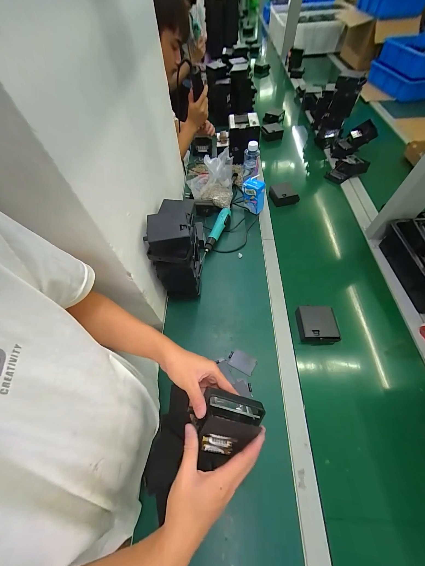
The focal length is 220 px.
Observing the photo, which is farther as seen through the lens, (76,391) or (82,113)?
(82,113)

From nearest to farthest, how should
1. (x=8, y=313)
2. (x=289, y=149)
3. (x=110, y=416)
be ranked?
(x=8, y=313)
(x=110, y=416)
(x=289, y=149)

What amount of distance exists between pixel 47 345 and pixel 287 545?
20.21 inches

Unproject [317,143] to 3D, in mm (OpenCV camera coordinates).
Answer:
(552, -734, 1131)

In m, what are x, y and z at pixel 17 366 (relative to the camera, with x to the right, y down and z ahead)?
(-0.180, 0.077, 0.199)

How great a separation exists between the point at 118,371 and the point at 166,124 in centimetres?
87.4

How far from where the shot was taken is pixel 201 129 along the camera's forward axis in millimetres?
1011

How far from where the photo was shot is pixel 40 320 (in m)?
0.226

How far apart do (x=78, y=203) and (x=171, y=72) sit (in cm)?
100.7

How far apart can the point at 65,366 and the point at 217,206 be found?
0.702 meters

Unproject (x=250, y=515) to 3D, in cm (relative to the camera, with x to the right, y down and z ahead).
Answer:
(7.2, 44.4, 41.1)

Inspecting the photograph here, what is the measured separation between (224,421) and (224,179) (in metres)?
0.774

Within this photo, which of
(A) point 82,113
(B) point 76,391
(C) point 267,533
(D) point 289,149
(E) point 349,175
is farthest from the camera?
(D) point 289,149

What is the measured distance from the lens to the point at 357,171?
89.9cm

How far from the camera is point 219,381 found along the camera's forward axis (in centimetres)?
35.6

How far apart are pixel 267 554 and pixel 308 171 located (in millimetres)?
1411

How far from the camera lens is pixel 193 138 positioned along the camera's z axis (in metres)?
1.132

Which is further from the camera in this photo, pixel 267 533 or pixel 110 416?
pixel 267 533

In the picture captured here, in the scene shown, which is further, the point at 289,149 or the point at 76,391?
the point at 289,149

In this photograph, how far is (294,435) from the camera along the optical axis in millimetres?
457

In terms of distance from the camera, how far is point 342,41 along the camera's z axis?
1.831 metres

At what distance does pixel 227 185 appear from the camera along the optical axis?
83.6 cm

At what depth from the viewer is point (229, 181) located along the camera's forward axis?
0.820 meters
